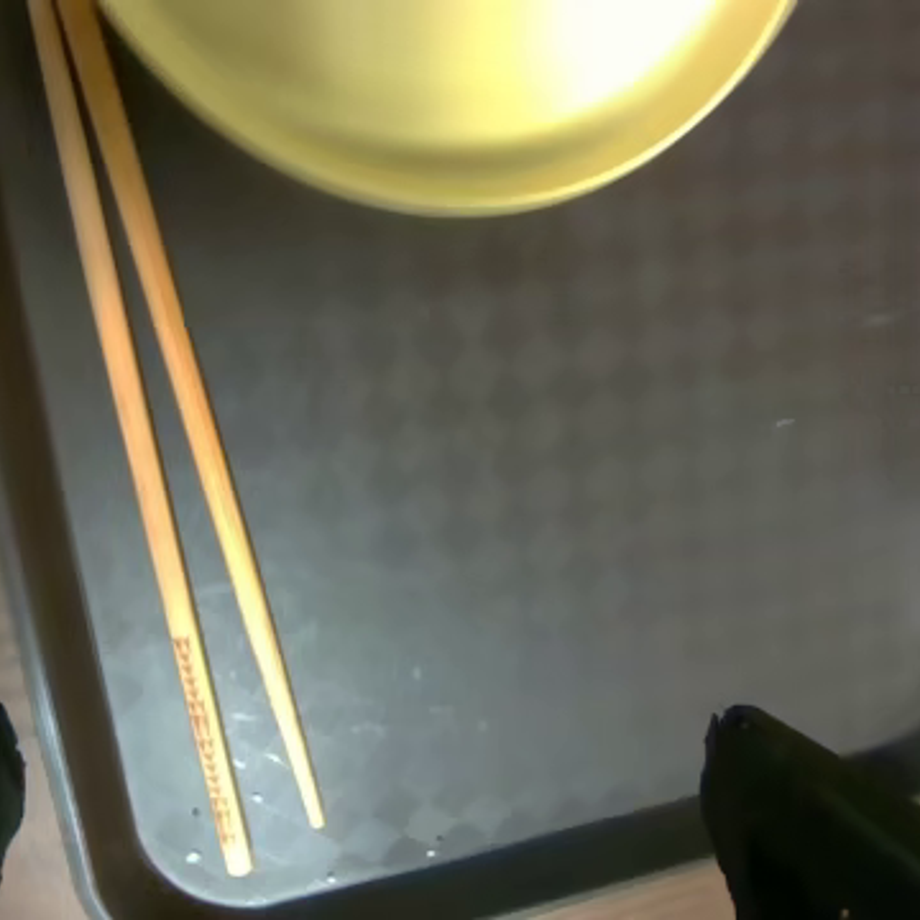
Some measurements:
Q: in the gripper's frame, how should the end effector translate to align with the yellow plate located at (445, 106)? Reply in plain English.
0.023 m to the right and 0.061 m up.
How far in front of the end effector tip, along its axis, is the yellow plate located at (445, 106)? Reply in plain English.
0.154 m more.
